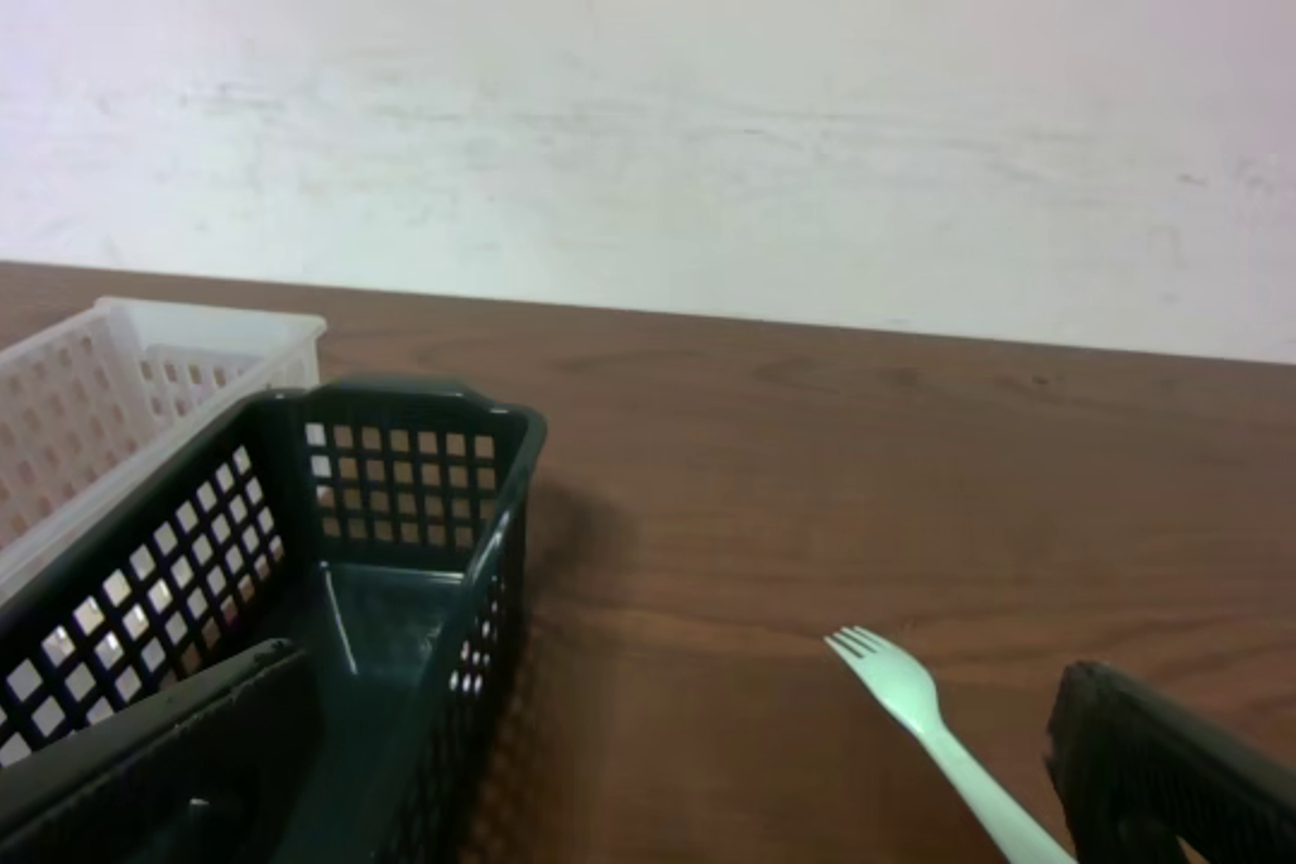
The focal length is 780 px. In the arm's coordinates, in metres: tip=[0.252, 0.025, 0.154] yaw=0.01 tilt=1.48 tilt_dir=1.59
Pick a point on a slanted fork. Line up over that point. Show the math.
Slanted fork: at (939, 735)
Where the gripper would land: below the picture
Error right in the picture: about 0.093 m
Error up in the picture: about 0.130 m
Picture right, in the arm's axes = (cos(yaw), sin(yaw)) = (cos(0.01), sin(0.01)) = (1.000, 0.010)
Picture up, in the arm's axes = (-sin(yaw), cos(yaw)) = (-0.010, 1.000)
Move = error right * picture right + error up * picture up = 0.093 * (1.000, 0.010) + 0.130 * (-0.010, 1.000) = (0.092, 0.131) m
Goal = tip + move = (0.252, 0.025) + (0.092, 0.131) = (0.344, 0.156) m
Length of the move = sqrt(0.092^2 + 0.131^2) = 0.160 m
Lined up before the move (within 0.02 m)? 0.160 >= 0.02, so no
